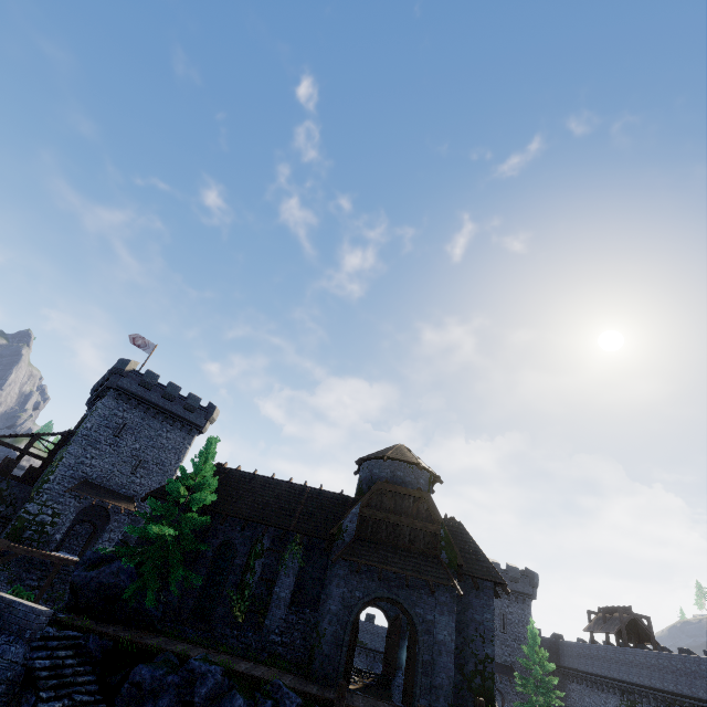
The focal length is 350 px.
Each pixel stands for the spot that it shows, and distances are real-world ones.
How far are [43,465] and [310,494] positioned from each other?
2743 cm

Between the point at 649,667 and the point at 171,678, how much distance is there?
4125 centimetres

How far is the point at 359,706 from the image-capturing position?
13305mm

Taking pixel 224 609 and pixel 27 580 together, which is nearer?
pixel 224 609

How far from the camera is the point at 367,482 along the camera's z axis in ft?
80.4

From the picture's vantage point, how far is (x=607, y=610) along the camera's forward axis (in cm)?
3966

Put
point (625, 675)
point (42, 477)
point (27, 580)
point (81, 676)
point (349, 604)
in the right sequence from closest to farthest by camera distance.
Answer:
1. point (81, 676)
2. point (349, 604)
3. point (27, 580)
4. point (42, 477)
5. point (625, 675)

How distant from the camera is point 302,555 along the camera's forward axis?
68.1 feet

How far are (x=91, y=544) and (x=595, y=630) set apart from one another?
2071 inches

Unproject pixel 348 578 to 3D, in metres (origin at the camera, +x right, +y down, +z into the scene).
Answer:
(-0.25, 11.21, 17.62)

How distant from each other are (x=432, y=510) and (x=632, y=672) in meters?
33.1

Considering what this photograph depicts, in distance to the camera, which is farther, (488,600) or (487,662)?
(488,600)

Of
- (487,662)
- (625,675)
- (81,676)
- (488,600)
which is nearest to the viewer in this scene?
(81,676)

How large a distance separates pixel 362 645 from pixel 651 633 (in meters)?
32.1

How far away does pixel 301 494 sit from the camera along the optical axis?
78.3 feet

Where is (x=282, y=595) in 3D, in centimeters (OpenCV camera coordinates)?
(-392, 1334, 1945)

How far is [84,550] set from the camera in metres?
31.2

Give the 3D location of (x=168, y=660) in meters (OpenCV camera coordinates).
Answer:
(-6.92, 11.47, 13.23)

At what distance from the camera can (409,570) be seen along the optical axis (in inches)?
681

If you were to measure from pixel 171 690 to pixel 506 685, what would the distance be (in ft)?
154

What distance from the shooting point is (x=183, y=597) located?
19516 mm

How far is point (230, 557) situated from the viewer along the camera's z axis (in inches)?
827
